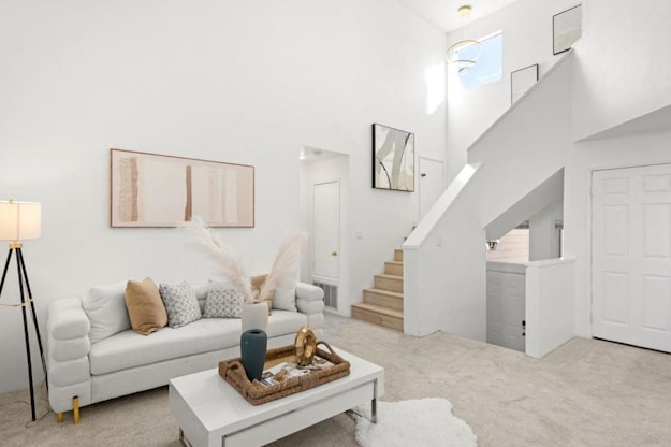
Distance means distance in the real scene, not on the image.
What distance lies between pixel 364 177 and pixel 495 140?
1.79 m

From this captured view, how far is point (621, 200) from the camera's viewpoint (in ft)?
13.4

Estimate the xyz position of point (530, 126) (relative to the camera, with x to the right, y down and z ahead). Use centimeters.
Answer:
(233, -116, 455)

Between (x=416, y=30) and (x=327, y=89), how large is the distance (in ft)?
7.70

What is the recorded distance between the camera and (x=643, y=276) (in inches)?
156

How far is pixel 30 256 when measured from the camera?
9.99ft

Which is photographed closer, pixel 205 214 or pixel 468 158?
pixel 205 214

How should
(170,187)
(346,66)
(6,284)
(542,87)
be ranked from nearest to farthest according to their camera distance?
(6,284), (170,187), (542,87), (346,66)

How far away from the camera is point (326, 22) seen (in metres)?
5.09

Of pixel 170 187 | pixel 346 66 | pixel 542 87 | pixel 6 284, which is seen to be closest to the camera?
pixel 6 284

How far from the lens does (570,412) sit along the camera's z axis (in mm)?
2592

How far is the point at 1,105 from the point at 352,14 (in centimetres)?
427

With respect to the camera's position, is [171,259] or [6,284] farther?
[171,259]

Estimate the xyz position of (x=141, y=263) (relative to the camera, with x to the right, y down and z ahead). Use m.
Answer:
(-1.83, 0.38, 3.58)

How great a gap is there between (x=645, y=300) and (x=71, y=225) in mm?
5548

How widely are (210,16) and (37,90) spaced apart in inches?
72.4

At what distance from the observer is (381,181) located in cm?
567

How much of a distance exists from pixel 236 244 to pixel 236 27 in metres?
2.41

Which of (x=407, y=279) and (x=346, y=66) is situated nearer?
(x=407, y=279)

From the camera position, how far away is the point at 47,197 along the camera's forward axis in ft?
10.2

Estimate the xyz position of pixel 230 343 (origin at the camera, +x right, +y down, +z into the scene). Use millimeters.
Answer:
(-873, 992, 3147)

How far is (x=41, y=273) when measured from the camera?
3.09m

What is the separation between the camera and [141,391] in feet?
9.34
